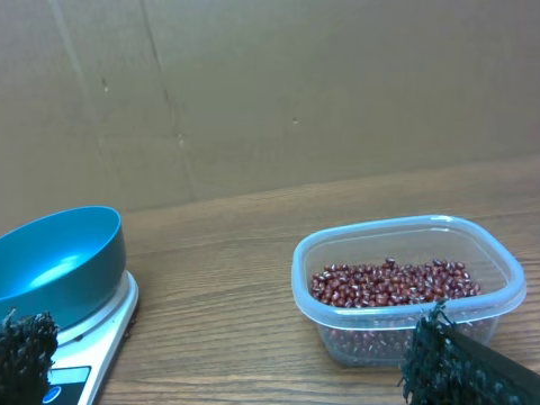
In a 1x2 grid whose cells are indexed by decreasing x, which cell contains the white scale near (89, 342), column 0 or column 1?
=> column 1
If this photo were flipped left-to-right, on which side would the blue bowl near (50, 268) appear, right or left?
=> right
